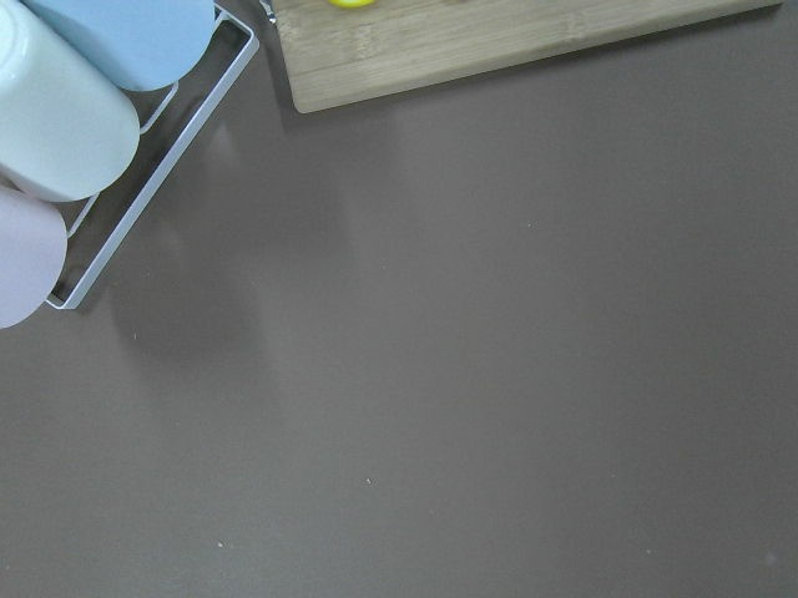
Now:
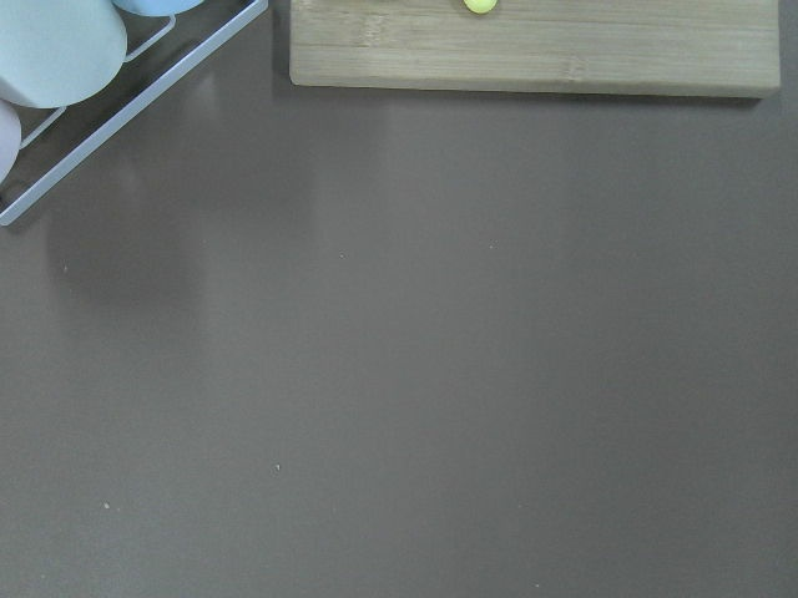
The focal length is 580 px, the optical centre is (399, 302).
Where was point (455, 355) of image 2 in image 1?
[515, 340]
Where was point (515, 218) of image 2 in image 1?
[546, 191]
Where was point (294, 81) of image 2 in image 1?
[301, 111]
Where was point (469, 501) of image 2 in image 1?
[559, 479]
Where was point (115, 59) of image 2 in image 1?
[131, 137]
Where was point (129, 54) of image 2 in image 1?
[143, 126]
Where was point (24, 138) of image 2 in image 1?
[69, 229]
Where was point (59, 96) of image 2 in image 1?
[89, 186]
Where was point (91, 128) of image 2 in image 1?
[127, 202]
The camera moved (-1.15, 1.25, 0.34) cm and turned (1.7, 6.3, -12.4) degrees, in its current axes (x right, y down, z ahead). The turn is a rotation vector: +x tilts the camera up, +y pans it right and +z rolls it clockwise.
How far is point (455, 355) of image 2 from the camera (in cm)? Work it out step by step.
Same point in image 1: (515, 340)
Lens distortion: small
Corrected for the turn = (515, 340) rotated by (-1.7, -6.3, 12.4) degrees = (438, 373)
Shift in y = 373 - 355 = 18 px
Pixels from centre = 373 - 302 = 71 px
Depth = (focal length * move down - pixels from centre * move ahead) / shift = (580 * 1.25 - 71 * 0.34) / 18 = (725 - 24.14) / 18 = 700.86 / 18 = 38.9 cm
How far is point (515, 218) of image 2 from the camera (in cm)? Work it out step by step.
Same point in image 1: (546, 191)
Lens distortion: small
Corrected for the turn = (546, 191) rotated by (-1.7, -6.3, 12.4) degrees = (498, 237)
Shift in y = 237 - 218 = 19 px
Pixels from centre = 237 - 302 = -65 px
Depth = (focal length * move down - pixels from centre * move ahead) / shift = (580 * 1.25 - (-65) * 0.34) / 19 = (725 - (-22.1)) / 19 = 747.1 / 19 = 39.3 cm
